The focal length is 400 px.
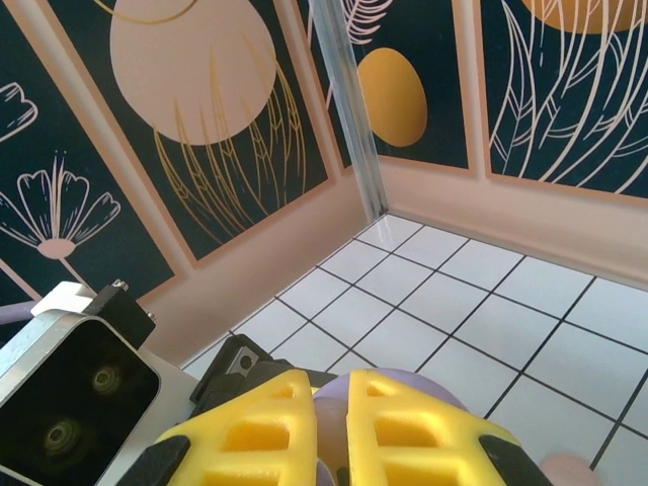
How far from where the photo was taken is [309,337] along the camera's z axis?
62.0 centimetres

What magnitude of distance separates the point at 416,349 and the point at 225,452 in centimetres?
51.5

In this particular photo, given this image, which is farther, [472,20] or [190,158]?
[190,158]

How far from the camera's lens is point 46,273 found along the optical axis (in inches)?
21.82

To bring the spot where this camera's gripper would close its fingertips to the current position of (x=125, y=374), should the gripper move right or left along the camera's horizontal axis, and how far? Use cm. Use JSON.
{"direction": "left", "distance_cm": 6.6}

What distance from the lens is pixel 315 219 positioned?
0.823 meters

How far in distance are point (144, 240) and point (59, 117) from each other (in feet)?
0.663

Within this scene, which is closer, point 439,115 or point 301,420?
point 301,420

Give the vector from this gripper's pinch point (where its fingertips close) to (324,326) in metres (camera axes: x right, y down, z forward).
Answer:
(-0.001, 0.091, 0.538)

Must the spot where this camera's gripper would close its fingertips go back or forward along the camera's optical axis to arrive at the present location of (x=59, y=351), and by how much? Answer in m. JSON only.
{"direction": "forward", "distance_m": 0.020}

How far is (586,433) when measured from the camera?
15.70 inches

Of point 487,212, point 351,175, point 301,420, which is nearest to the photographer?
point 301,420

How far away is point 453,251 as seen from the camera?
0.688m

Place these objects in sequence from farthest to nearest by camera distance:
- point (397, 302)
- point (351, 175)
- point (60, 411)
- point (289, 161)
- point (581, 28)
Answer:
point (351, 175)
point (289, 161)
point (397, 302)
point (581, 28)
point (60, 411)

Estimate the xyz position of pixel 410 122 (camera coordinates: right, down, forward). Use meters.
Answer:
(0.155, -0.223, 0.712)

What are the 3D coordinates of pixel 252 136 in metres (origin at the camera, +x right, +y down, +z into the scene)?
(-0.123, -0.192, 0.690)

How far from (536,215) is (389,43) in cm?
36.4

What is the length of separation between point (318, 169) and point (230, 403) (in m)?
0.743

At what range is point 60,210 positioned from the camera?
1.785ft

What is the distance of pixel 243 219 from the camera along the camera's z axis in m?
0.723

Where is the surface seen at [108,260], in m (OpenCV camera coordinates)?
(-0.325, 0.020, 0.601)

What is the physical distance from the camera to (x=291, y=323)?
0.658 m

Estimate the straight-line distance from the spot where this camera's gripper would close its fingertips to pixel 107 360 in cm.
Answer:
7.6

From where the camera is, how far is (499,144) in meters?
0.601

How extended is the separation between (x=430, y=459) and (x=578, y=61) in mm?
553

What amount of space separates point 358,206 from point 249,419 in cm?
83.4

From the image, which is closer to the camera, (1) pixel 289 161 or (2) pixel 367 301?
(2) pixel 367 301
